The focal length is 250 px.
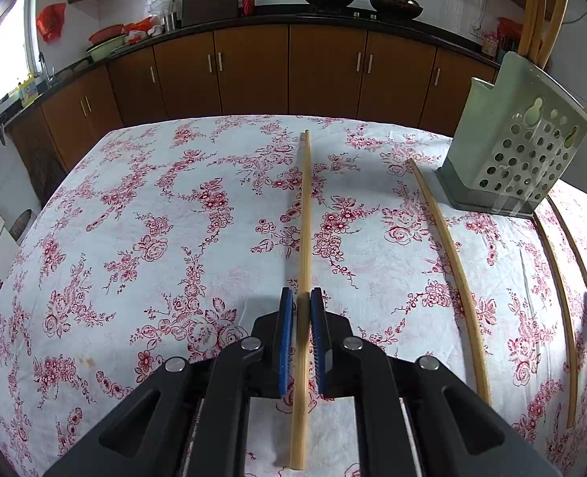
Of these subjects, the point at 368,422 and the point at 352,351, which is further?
the point at 352,351

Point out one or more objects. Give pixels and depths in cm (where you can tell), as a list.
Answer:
- long bamboo chopstick [305,215]: 16.7 cm
- pale green perforated holder [513,151]

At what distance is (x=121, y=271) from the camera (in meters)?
0.136

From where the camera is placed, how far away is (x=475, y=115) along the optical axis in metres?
0.134

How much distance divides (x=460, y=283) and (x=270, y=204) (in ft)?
0.463

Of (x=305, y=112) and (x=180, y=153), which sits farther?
(x=305, y=112)

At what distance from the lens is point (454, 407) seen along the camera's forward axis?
1.71 inches

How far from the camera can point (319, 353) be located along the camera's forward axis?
0.073 m

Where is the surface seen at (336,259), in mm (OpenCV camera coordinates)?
(26, 12, 146)

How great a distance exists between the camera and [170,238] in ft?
0.508

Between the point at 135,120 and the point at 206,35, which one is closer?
the point at 206,35

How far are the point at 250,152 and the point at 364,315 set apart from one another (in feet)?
0.554

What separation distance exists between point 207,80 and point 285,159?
1239mm

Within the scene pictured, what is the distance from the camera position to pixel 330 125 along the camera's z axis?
24.6cm

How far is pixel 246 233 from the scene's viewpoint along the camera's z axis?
6.22 inches

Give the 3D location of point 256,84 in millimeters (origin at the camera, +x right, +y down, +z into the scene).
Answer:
(-196, -794, 1089)

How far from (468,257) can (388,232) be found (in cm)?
6.6

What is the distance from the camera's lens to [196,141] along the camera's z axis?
0.756ft
